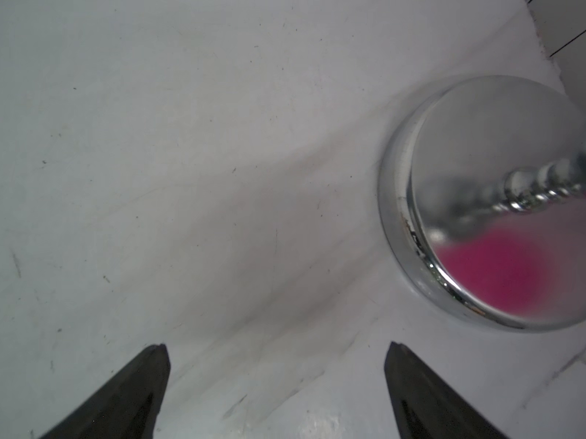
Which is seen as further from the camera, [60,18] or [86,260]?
[60,18]

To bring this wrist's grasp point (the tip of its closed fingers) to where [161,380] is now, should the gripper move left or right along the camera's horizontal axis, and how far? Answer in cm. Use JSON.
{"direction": "left", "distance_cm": 4.3}

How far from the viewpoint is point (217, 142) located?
6.56 inches

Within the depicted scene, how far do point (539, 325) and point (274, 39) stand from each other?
23.8cm

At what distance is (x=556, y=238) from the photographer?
0.15m

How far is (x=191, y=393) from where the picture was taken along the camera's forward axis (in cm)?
13.5

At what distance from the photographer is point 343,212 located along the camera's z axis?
6.57 inches

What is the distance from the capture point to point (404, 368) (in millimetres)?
88

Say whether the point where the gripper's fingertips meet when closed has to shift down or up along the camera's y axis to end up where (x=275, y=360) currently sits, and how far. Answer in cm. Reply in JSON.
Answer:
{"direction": "down", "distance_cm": 2.7}

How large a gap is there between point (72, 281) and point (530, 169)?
272mm

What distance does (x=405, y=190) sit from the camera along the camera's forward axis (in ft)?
0.51

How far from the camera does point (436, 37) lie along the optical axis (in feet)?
0.67

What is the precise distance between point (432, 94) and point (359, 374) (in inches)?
7.51

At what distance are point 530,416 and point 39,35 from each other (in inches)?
15.83

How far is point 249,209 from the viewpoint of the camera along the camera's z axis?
16.0 centimetres

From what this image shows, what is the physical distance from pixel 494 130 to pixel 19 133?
31.1 cm

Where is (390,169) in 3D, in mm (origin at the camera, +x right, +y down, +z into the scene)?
(63, -31, 165)

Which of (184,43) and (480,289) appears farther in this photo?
(184,43)

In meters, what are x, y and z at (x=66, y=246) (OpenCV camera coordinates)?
(-0.140, 0.016, 0.142)

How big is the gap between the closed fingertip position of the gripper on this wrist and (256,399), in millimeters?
65

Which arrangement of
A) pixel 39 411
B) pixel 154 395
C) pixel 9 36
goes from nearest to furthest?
pixel 154 395 < pixel 39 411 < pixel 9 36

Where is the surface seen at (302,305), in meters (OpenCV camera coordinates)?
(0.005, 0.049, 0.152)

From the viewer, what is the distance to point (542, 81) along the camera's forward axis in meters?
0.21

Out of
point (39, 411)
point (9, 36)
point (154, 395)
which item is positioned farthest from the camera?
point (9, 36)

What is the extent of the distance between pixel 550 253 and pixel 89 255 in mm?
271

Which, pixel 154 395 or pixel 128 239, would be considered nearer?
pixel 154 395

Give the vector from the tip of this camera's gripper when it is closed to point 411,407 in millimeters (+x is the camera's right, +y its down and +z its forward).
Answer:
(45, 7, -11)
